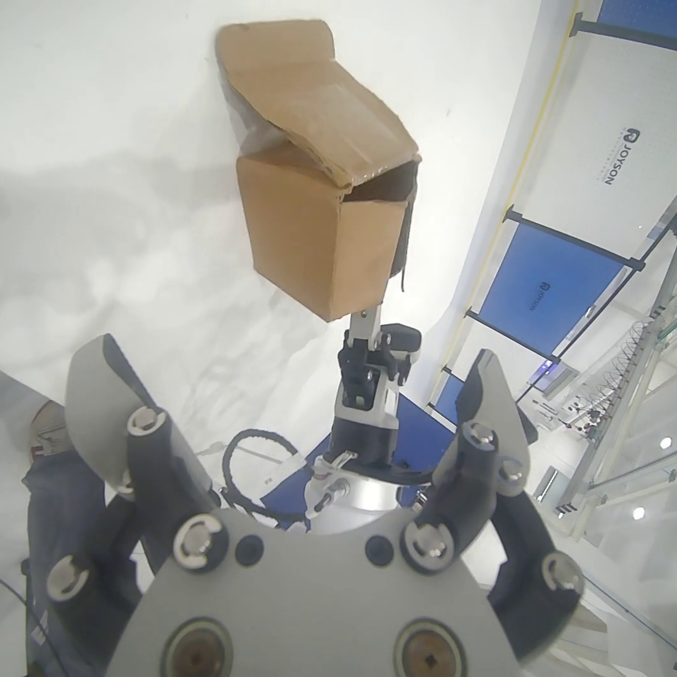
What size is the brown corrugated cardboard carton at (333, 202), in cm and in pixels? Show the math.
True span ≈ 16.9 cm
Endpoints: (304, 21), (351, 311)
Span in the image = sqrt((351 - 304)^2 + (311 - 21)^2) = 294 px
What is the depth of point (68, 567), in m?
0.065
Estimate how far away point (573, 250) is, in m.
2.572
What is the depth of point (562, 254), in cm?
265.9
